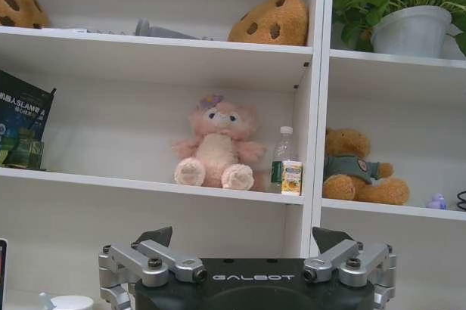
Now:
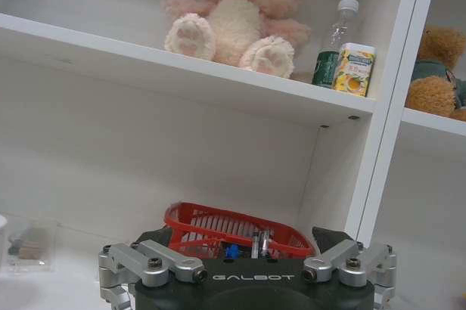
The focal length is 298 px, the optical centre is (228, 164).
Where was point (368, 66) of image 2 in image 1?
[299, 173]
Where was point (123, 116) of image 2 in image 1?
[148, 213]
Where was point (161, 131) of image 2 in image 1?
[175, 221]
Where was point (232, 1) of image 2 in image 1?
[212, 137]
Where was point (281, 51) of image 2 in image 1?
[244, 173]
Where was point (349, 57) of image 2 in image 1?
[286, 169]
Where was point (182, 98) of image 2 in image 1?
[187, 195]
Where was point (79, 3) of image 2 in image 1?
[112, 141]
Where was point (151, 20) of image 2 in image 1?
[161, 146]
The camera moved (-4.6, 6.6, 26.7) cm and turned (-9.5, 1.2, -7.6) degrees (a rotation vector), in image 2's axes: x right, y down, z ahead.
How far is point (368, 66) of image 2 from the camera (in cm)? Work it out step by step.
In image 1: (299, 173)
Lens distortion: small
Corrected for the turn = (299, 173) rotated by (9.5, -1.2, 7.6) degrees = (294, 133)
Parallax in x = 294 − 368 = -74 px
Pixels from centre = 294 − 228 = 66 px
Depth = (focal length × move right − pixels from centre × move ahead) / parallax = (298 × (-4.6) − 66 × 26.7) / (-74) = (-1370.8 − 1762.2) / (-74) = -3133 / (-74) = 42.3 cm
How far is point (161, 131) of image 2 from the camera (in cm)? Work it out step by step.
In image 1: (175, 221)
Lens distortion: small
Corrected for the turn = (175, 221) rotated by (9.5, -1.2, 7.6) degrees = (166, 163)
Parallax in y = 163 − 131 = 32 px
Pixels from centre = 163 − 164 = -1 px
Depth = (focal length × move down − pixels from centre × move ahead) / parallax = (298 × 6.6 − (-1) × 26.7) / 32 = (1966.8 − (-26.7)) / 32 = 1993.5 / 32 = 62.3 cm
